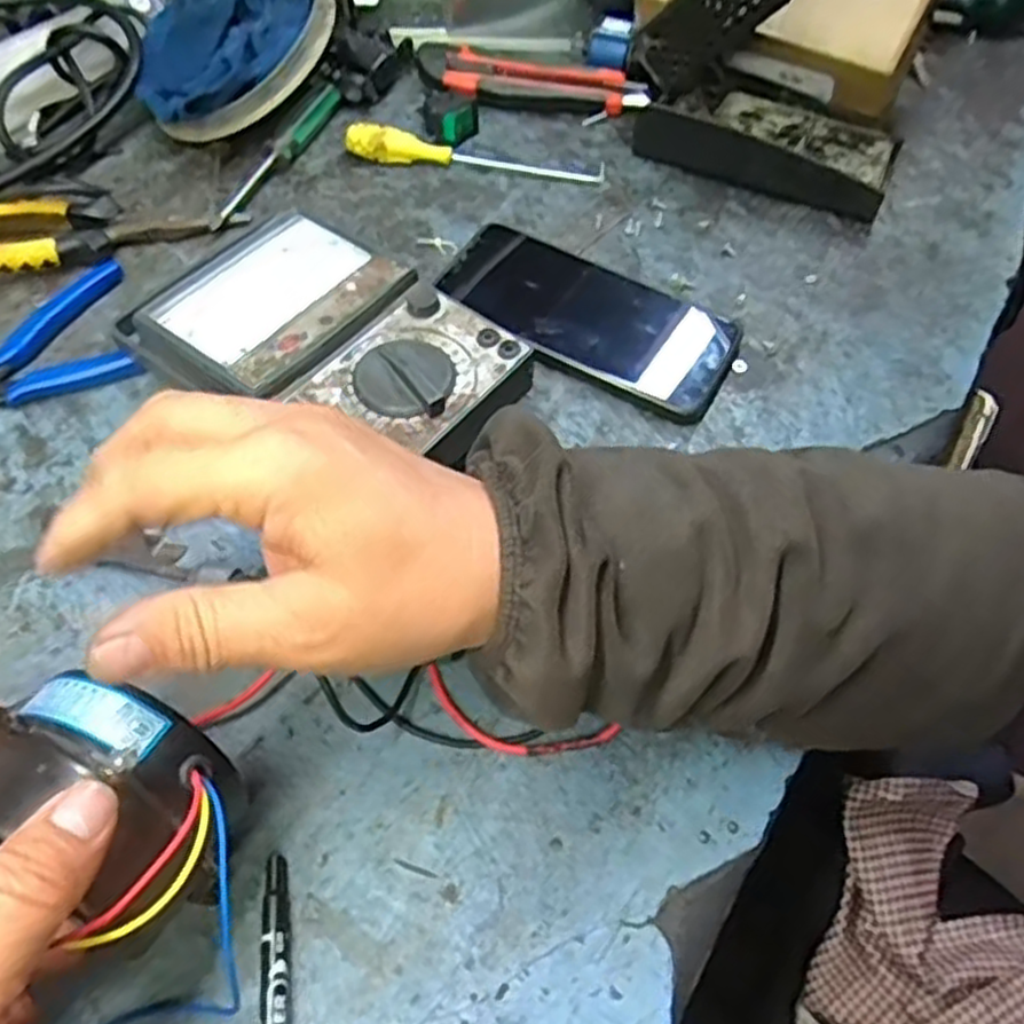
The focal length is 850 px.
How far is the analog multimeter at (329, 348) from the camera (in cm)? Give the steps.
Opposite edges: (158, 292), (523, 396)
True span parallel to the image plane ≈ 18.9 cm
Span in the image = sqrt((523 - 158)^2 + (396 - 292)^2) = 380 px
Distance = focal length * true span / span in the image = 850 * 18.9 / 380 = 42.3 cm
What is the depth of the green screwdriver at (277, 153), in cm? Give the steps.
Opposite edges: (339, 89), (211, 231)
True span parallel to the image plane ≈ 12.1 cm
Span in the image = sqrt((339 - 211)^2 + (231 - 89)^2) = 191 px
Distance = focal length * true span / span in the image = 850 * 12.1 / 191 = 53.8 cm
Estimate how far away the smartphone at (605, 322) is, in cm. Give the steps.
Opposite edges: (456, 256), (723, 381)
True span parallel to the image plane ≈ 16.2 cm
Span in the image = sqrt((723 - 456)^2 + (381 - 256)^2) = 295 px
Distance = focal length * true span / span in the image = 850 * 16.2 / 295 = 46.7 cm
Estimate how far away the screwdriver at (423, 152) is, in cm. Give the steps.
Opposite edges: (345, 134), (603, 183)
True span parallel to the image plane ≈ 16.8 cm
Span in the image = sqrt((603 - 345)^2 + (183 - 134)^2) = 263 px
Distance = focal length * true span / span in the image = 850 * 16.8 / 263 = 54.3 cm
